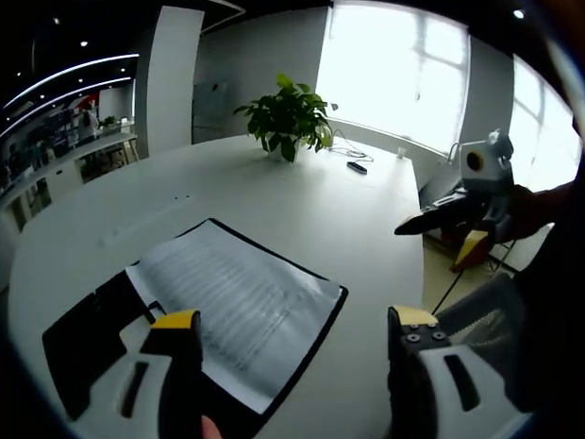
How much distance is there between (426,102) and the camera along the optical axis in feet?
5.096

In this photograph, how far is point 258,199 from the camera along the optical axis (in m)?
0.511

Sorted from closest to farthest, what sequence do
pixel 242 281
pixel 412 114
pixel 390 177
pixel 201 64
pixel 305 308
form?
pixel 305 308, pixel 242 281, pixel 390 177, pixel 412 114, pixel 201 64

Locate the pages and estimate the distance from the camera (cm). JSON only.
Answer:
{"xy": [236, 298], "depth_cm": 24.9}

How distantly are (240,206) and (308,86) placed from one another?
630 millimetres

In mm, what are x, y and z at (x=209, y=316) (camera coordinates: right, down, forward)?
(-106, 124, 218)

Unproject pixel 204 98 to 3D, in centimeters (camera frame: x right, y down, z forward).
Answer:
(-147.8, -202.3, 265.0)

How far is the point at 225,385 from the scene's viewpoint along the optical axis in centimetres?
14.8

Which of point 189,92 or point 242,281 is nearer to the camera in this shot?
point 242,281

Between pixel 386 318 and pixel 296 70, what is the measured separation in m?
2.732

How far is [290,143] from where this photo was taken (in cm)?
69.9

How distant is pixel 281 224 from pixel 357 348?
0.958ft

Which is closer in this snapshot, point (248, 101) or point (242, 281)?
point (242, 281)

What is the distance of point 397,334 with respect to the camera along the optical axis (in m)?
0.071

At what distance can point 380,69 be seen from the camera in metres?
1.629

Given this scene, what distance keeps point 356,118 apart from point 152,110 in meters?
2.566

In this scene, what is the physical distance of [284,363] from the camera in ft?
0.593

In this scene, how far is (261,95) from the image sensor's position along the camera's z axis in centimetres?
238.1
